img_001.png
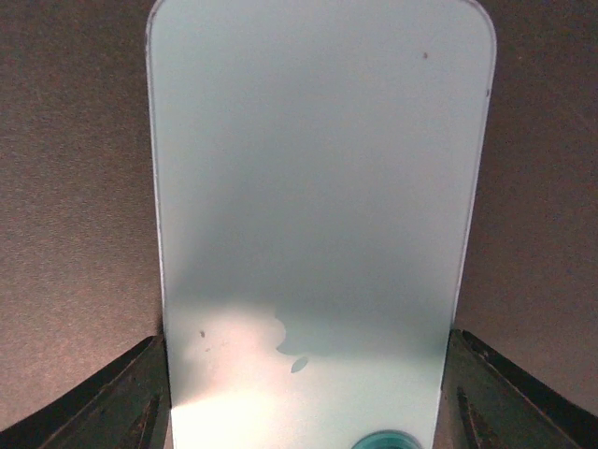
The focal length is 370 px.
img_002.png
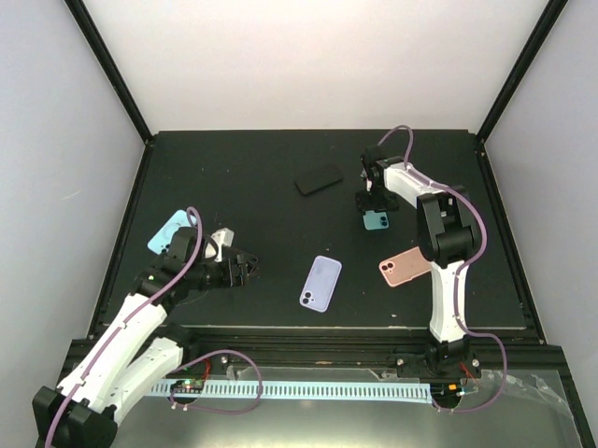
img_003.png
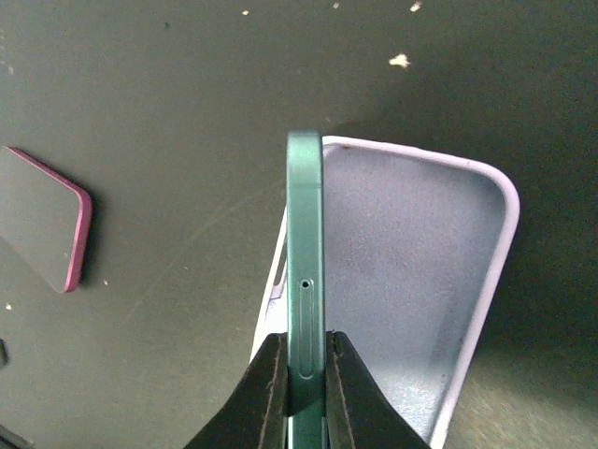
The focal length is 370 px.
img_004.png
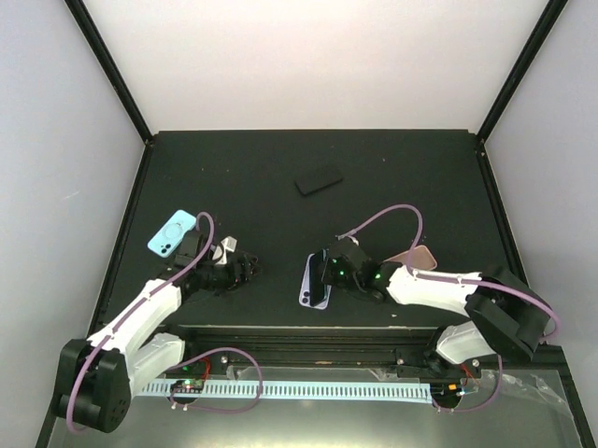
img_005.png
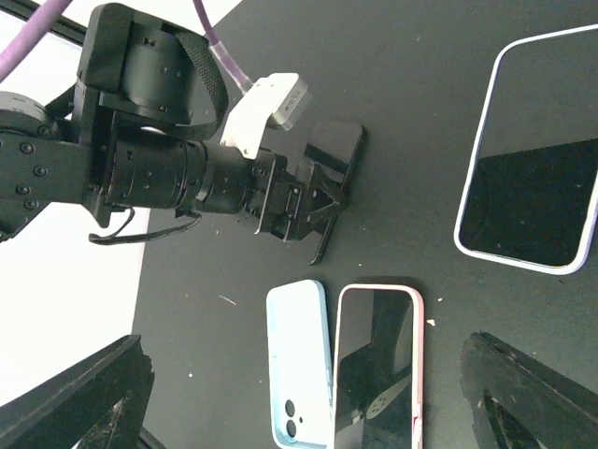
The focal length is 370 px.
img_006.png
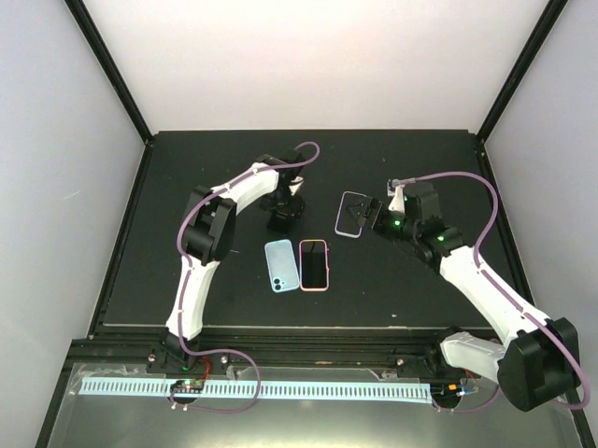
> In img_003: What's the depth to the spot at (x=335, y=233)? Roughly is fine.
I'd say 0.14 m.
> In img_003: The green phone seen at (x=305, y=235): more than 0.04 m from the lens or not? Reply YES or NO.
YES
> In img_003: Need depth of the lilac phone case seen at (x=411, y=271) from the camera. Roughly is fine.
It's roughly 0.12 m from the lens.
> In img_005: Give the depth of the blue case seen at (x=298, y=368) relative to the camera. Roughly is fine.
I'd estimate 0.36 m.
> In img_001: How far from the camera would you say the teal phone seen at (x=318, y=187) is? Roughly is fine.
Roughly 0.08 m from the viewpoint.
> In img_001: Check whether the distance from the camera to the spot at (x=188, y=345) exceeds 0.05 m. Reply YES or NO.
YES
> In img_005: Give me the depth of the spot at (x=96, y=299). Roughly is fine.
0.72 m from the camera.
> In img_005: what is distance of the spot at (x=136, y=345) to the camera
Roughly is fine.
It's 0.09 m away.
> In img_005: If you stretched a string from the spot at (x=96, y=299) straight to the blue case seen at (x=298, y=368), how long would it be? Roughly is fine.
Best guess: 0.53 m.
